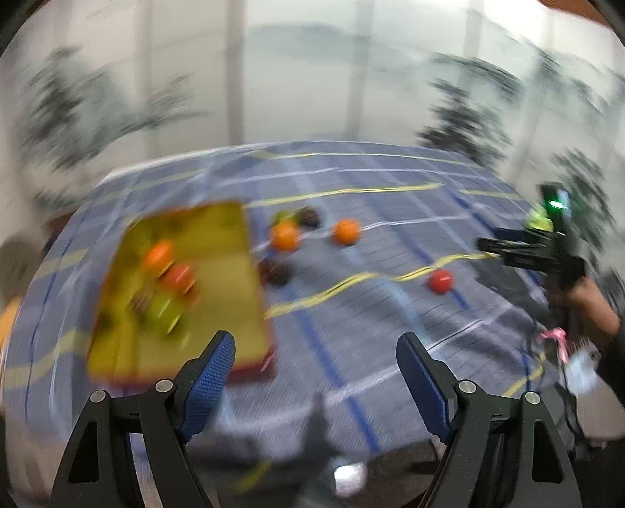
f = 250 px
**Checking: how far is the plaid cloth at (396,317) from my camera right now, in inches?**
9.8 inches.

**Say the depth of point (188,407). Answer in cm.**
6.1 centimeters.

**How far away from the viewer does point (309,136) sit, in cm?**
99.3 centimeters.

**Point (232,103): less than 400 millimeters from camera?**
No.

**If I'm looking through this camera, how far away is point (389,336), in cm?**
24.1 centimeters.

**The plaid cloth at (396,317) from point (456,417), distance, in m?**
0.197 meters.

